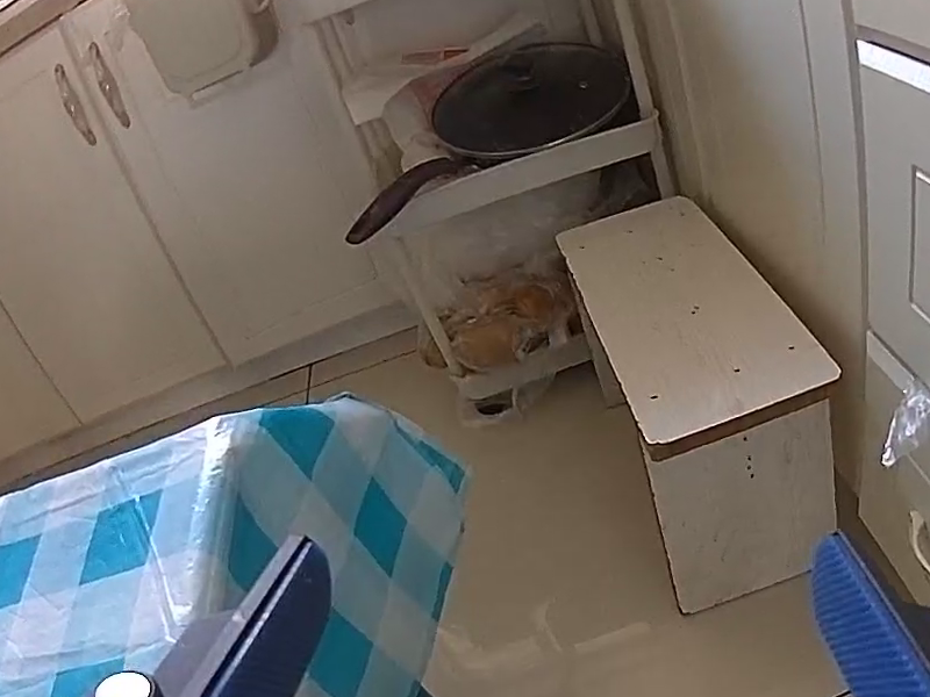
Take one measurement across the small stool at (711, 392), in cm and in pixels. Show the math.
Actual size ≈ 16.8 cm
Opposite edges: (635, 420), (827, 352)
Apparent size = √((827 − 635)² + (420 − 352)²) = 204 px
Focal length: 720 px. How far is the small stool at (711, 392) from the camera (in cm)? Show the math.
Distance = focal length × actual size / apparent size = 720 × 16.8 / 204 = 59.3 cm
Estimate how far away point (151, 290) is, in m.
1.027
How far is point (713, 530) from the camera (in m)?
0.631
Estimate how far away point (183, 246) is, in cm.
100.0
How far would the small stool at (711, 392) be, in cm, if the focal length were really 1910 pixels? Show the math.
Distance = focal length × actual size / apparent size = 1910 × 16.8 / 204 = 157.3 cm
